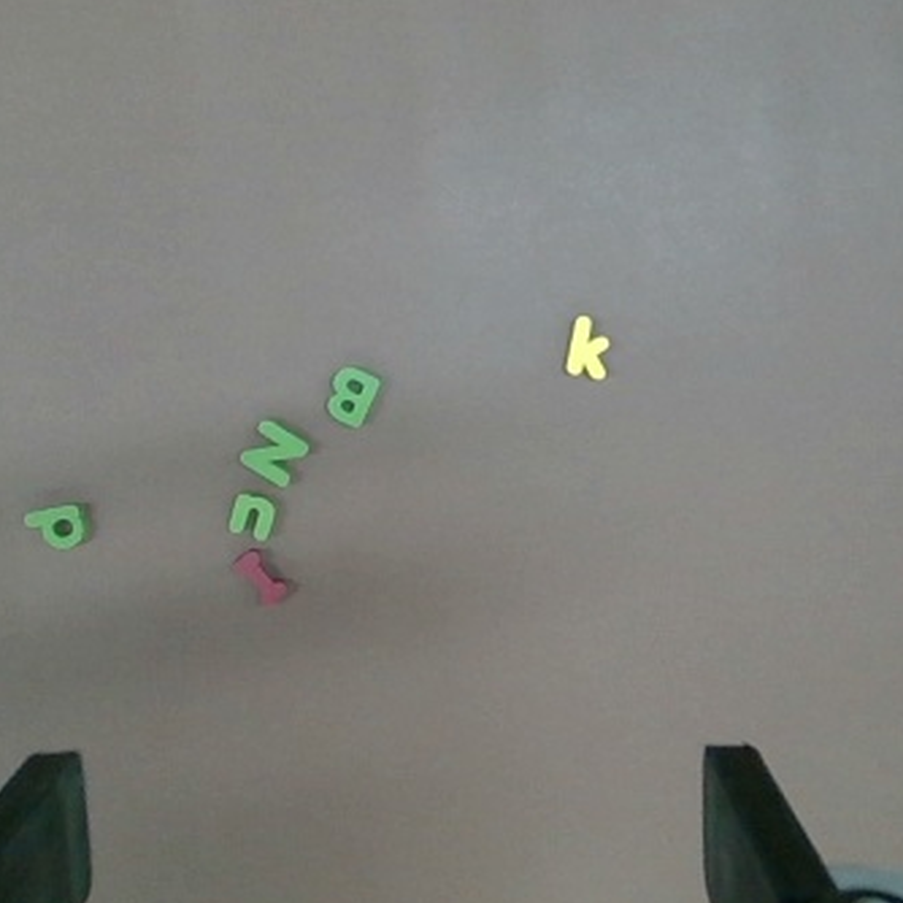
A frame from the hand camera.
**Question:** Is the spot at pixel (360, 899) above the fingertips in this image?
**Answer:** no

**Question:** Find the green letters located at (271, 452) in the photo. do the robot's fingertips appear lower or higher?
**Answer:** lower

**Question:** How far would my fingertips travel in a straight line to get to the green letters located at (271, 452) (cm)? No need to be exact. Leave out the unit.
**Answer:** 45

